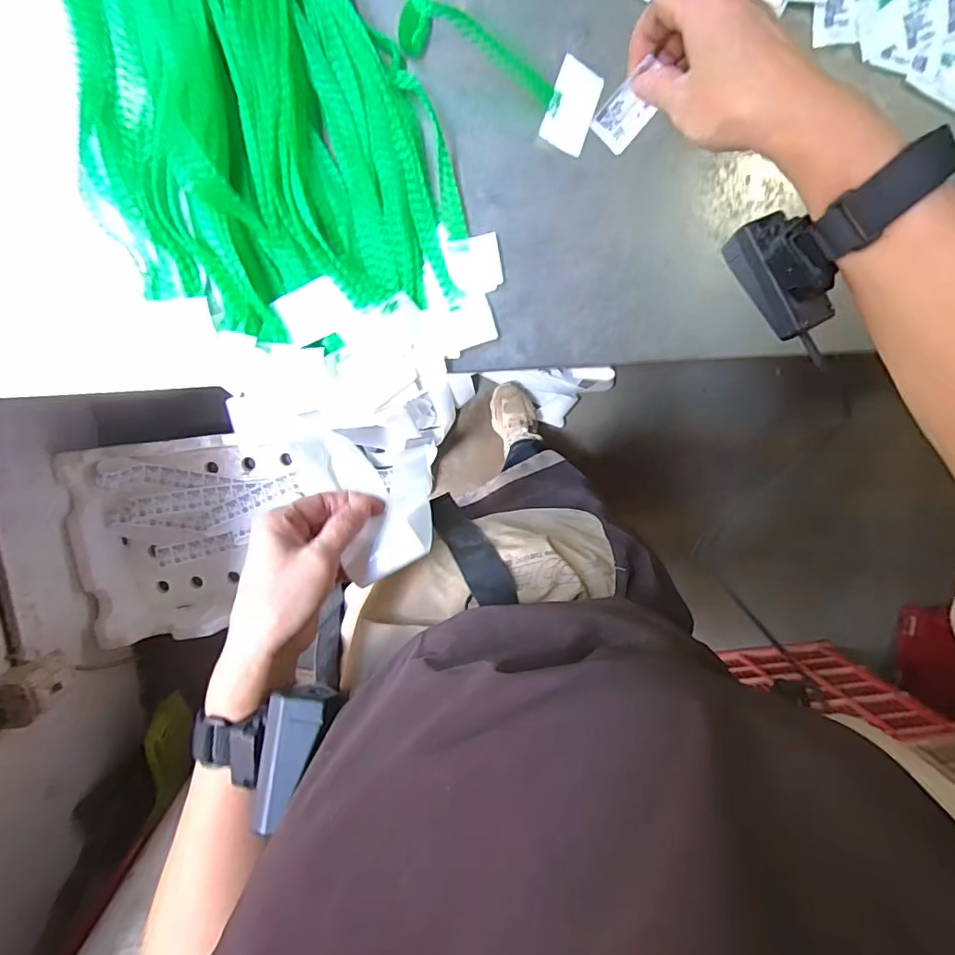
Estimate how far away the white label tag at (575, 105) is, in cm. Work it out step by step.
Endpoints: (585, 65), (556, 148)
Actual size ≈ 7.0 cm
Apparent size = √((585 − 556)² + (148 − 65)²) = 88 px
Focal length ≈ 520 px
Distance = focal length × actual size ÷ apparent size = 520 × 7.0 ÷ 88 = 41.4 cm
